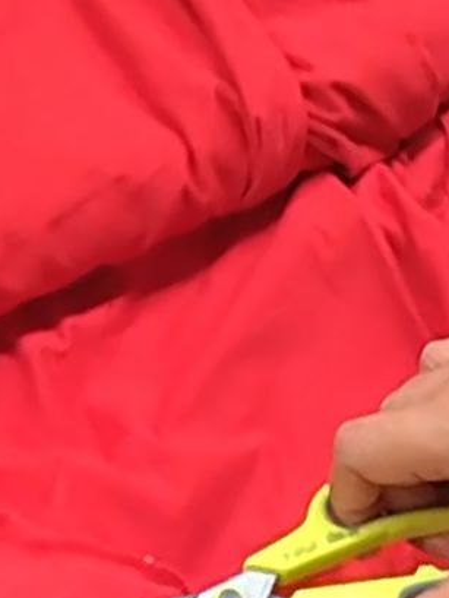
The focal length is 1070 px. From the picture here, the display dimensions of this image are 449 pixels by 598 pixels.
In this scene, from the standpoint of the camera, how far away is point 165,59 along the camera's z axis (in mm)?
536

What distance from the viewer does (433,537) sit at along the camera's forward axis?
405mm

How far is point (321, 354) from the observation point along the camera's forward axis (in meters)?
0.56

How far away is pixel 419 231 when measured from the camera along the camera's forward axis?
545mm

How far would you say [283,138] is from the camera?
535 mm

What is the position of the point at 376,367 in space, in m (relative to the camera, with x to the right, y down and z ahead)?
(0.079, 0.035, 0.554)

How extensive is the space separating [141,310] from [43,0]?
171 mm

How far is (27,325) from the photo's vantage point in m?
0.56

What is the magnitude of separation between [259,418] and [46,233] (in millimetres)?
142

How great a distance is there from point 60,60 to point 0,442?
0.19m

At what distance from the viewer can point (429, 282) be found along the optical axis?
21.47 inches

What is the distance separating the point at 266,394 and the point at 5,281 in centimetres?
14.4

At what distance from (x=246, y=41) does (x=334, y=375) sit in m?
0.18

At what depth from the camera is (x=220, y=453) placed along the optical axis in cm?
52.3

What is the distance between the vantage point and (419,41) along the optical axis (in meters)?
0.56

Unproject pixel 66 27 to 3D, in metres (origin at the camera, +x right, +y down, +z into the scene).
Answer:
(-0.082, -0.141, 0.552)

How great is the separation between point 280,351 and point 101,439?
10.1 cm

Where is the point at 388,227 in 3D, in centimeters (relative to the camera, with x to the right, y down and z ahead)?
(8.5, -3.7, 55.5)
